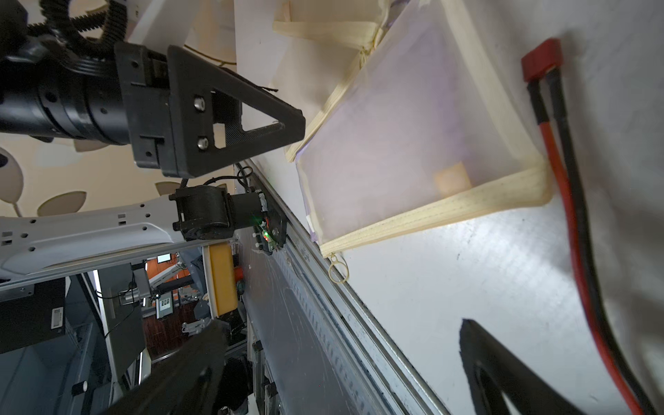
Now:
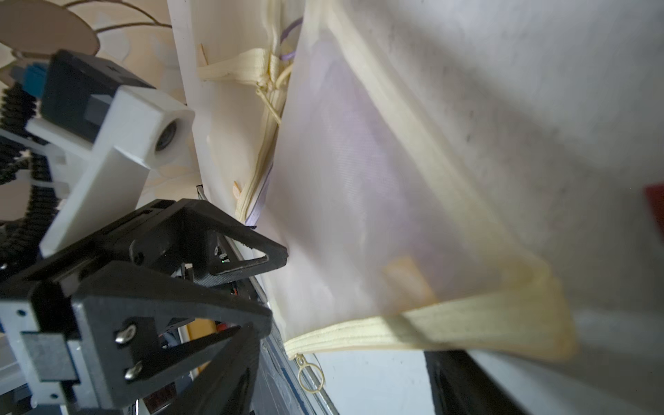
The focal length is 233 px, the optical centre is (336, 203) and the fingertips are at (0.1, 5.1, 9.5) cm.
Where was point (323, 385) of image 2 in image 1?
[346, 279]
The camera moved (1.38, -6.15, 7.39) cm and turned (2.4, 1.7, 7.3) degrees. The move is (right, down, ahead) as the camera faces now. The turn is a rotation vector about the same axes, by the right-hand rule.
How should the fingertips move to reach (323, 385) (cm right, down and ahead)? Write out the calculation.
Match in image 1: (346, 279)
Lens distortion: small
Corrected for the turn = (346, 279) rotated by (-2.4, -1.7, -7.3) degrees = (350, 288)
Shift in y = 288 - 385 = -97 px
Pixels from centre = 288 - 203 = 85 px
Depth = (focal length · move down - pixels from centre · move ahead) / shift = (233 · (-6.15) - 85 · 7.39) / (-97) = (-1432.95 - 628.15) / (-97) = -2061.1 / (-97) = 21.2 cm
Right of the camera ≈ -1.3 cm
Down from the camera ≈ 15.5 cm
From the fingertips = (right, down, depth) - fingertips = (-1.3, 15.5, 21.2) - (0.1, 5.1, 9.5) = (-1.4, 10.4, 11.7) cm
If I closed now, would that point be between the fingertips? no
